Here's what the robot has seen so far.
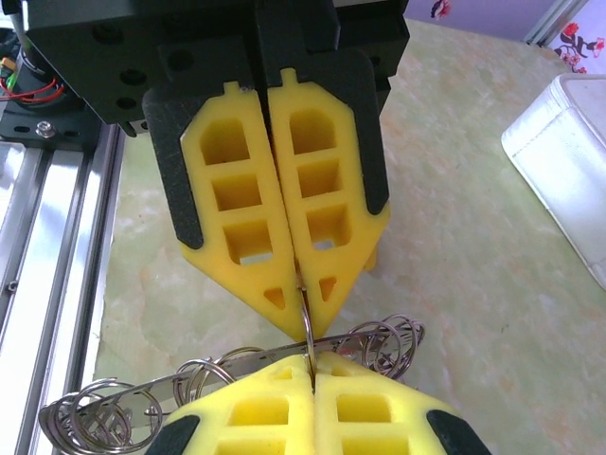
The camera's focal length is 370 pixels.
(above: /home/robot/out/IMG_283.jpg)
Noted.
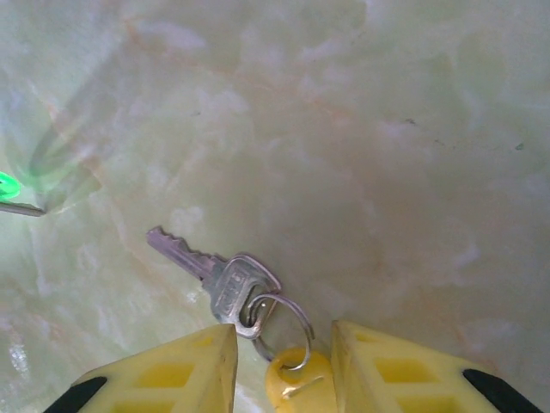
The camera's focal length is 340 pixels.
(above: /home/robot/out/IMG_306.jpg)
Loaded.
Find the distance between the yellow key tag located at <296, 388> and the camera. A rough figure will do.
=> 98 millimeters
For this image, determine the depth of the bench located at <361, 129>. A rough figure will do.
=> 89 millimeters
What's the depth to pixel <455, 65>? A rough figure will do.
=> 80 millimeters
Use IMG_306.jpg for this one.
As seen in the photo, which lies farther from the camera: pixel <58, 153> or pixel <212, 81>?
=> pixel <58, 153>
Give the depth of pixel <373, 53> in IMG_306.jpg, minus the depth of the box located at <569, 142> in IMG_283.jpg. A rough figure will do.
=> -311 millimeters
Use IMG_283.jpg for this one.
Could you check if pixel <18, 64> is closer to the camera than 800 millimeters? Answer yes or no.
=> yes
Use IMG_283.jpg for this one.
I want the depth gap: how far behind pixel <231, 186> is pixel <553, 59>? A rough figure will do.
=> 576 millimeters
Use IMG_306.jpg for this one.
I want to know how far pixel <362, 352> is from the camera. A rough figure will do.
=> 72 millimeters
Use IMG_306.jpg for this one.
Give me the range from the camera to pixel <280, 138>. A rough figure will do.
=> 98 millimeters
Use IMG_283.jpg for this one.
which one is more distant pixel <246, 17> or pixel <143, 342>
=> pixel <143, 342>
